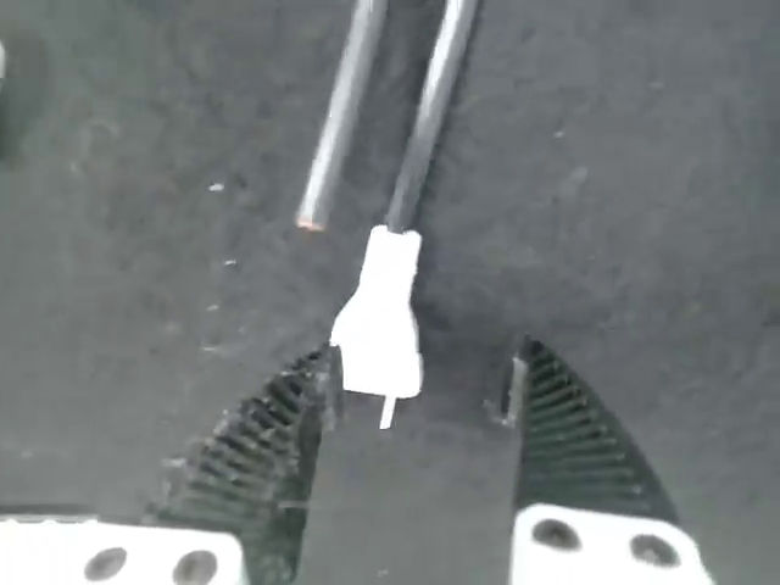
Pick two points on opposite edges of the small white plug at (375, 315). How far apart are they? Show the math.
Actual size ≈ 3.8 cm
Edge pixels: (375, 227), (376, 394)
Size in the image = √((376 - 375)² + (394 - 227)²) = 167 px
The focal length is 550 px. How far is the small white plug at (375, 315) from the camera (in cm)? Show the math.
Depth = focal length × actual size / size in the image = 550 × 3.8 / 167 = 12.5 cm
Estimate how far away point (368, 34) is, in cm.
10.0
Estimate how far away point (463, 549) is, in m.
0.18
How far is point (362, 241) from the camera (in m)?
0.12
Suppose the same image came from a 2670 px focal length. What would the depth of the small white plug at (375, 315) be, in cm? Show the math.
Depth = focal length × actual size / size in the image = 2670 × 3.8 / 167 = 60.8 cm
